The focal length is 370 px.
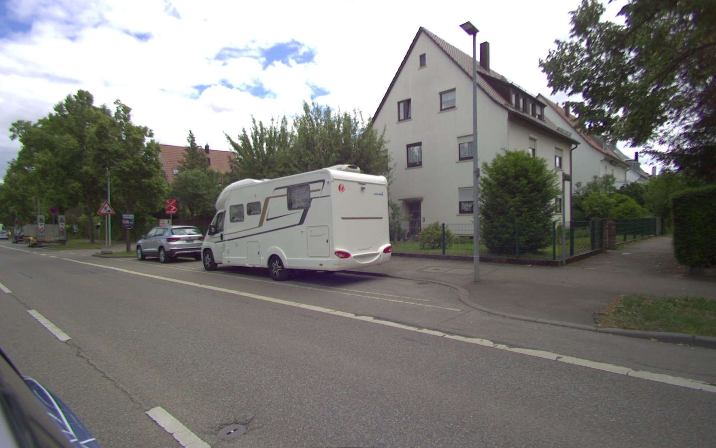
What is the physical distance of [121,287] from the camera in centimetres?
968

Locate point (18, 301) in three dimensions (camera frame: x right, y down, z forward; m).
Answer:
(-7.15, 1.63, 7.95)

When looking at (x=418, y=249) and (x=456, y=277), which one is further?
(x=418, y=249)

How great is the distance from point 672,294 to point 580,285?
1.60 meters

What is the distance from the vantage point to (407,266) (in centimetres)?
1195

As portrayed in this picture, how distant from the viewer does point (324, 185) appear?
29.2 feet

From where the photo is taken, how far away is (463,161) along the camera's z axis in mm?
19766

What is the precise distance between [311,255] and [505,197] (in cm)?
667

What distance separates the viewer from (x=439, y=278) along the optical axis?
9.78m

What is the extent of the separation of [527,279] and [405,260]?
4.83m

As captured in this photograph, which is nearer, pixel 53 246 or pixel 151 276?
pixel 151 276

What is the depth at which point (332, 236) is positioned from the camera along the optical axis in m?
8.75

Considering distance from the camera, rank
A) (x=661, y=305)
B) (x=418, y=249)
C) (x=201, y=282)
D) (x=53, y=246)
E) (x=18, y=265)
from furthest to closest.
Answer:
(x=53, y=246) > (x=18, y=265) > (x=418, y=249) > (x=201, y=282) > (x=661, y=305)

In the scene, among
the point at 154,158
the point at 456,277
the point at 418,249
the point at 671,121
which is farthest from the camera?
the point at 154,158

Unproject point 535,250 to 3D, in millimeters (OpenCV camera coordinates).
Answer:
(6121, 911, 12440)

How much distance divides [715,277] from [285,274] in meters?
9.92

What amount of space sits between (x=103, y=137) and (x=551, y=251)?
22.0 m

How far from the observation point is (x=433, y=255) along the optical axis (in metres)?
13.1

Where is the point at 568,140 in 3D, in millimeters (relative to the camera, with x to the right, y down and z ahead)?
(13977, -5160, 24091)

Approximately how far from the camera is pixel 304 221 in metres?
9.37

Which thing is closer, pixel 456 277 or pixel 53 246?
pixel 456 277

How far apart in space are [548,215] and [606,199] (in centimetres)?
2022

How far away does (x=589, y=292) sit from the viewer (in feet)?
23.6
